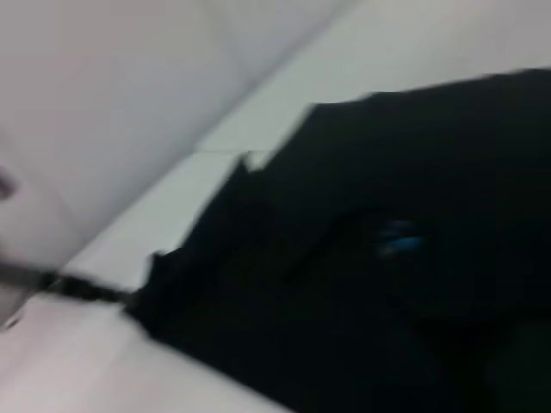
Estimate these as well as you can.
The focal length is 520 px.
Q1. How far is pixel [505, 110] from pixel [195, 243]? Answer in meters. A rough figure will do.
A1. 0.36

Q2. What is the distance between the camera and pixel [473, 99]? Answer in meters. A rough figure will do.
A2. 0.56

Q3. Do you think pixel [490, 391] or pixel [505, 110] is closer to the camera?
A3. pixel [490, 391]

Q4. Give the depth of pixel [232, 235] relative to the camera. Answer in meters. A rough figure will do.
A4. 0.59

Q5. Between pixel [377, 248] and pixel [58, 75], what's closest to the camera?
A5. pixel [377, 248]

Q6. Could you estimate how far pixel [195, 243] is from the camera? Answer in meters. A rough figure will do.
A6. 0.62

